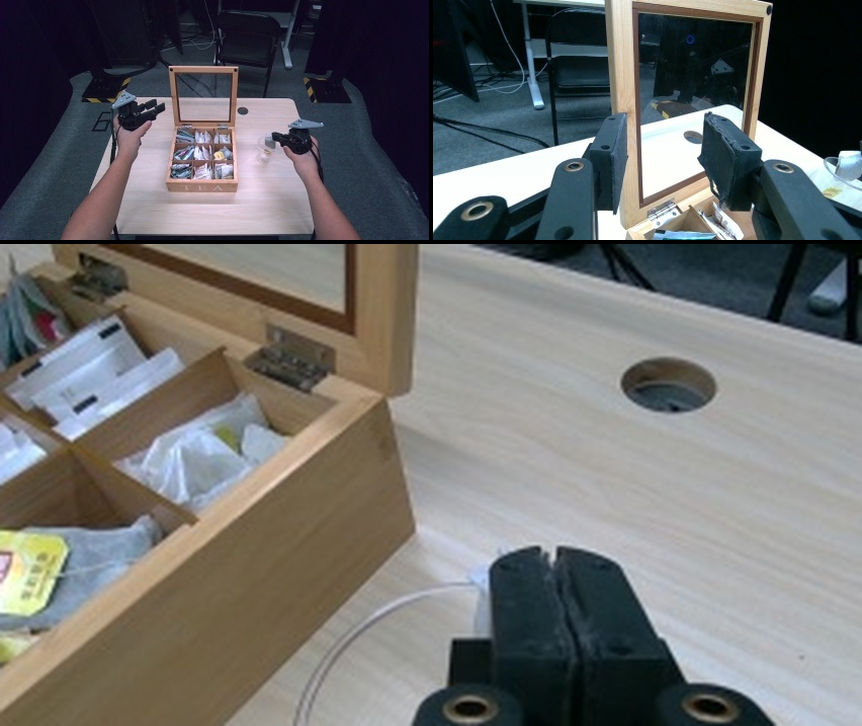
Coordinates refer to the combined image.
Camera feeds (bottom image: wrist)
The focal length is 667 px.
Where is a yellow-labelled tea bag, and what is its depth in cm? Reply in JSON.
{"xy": [10, 566], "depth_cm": 21.5}
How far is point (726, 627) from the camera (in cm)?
25.6
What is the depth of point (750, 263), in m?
1.662
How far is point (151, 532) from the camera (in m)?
0.222
